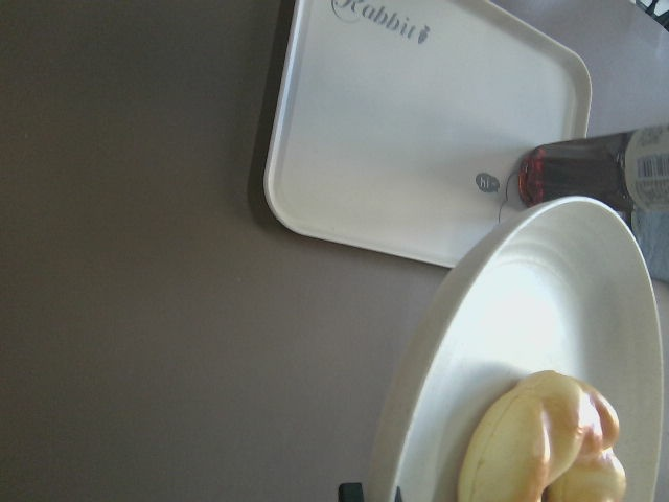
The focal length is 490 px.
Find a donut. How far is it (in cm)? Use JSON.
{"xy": [543, 439], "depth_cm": 17.3}
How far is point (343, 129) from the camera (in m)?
0.36
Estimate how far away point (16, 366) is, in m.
0.27
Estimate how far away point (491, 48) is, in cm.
42.1
